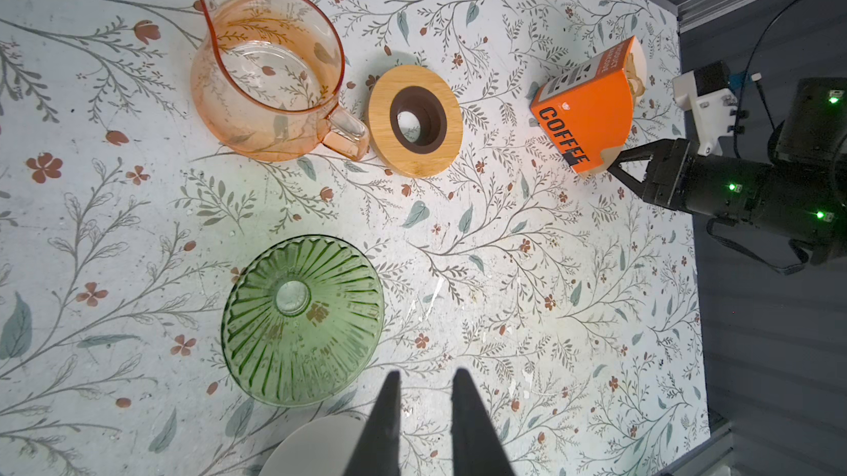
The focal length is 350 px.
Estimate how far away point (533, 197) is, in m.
0.423
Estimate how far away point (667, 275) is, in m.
0.558
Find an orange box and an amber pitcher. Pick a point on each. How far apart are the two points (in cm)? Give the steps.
Orange box: pixel (584, 102), depth ≈ 38.6 cm
Amber pitcher: pixel (267, 71), depth ≈ 28.3 cm
Offset in the image plane ≈ 30.8 cm
Depth offset = 38.6 - 28.3 = 10.3 cm
Distance = √(offset in the image plane² + depth offset²) = √(30.8² + 10.3²) = 32.5 cm
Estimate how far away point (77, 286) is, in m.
0.218
